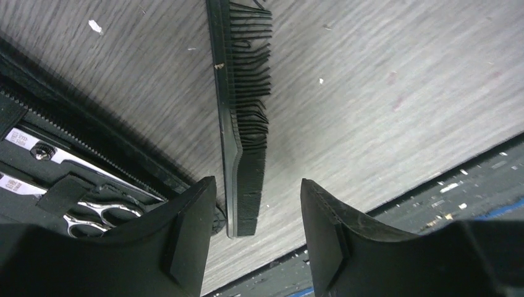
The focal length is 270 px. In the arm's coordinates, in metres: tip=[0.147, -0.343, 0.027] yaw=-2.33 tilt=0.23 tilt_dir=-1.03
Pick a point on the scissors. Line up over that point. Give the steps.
Scissors: at (16, 185)
Going straight down, the gripper lands at: (255, 168)
Gap right in the image ~ -0.129 m
Gap up in the image ~ 0.002 m
Image right, in the arm's axes = (cos(yaw), sin(yaw)) = (cos(-2.33), sin(-2.33)) = (-0.688, -0.725)
Image up, in the arm's axes = (-sin(yaw), cos(yaw)) = (0.725, -0.688)
Move = gap right * image right + gap up * image up = -0.129 * (-0.688, -0.725) + 0.002 * (0.725, -0.688) = (0.090, 0.092) m
New position = tip + move = (0.147, -0.343) + (0.090, 0.092) = (0.237, -0.251) m
Length of the move = sqrt(0.090**2 + 0.092**2) = 0.129 m
Lined up before moving (within 0.02 m)? 0.129 >= 0.02, so no
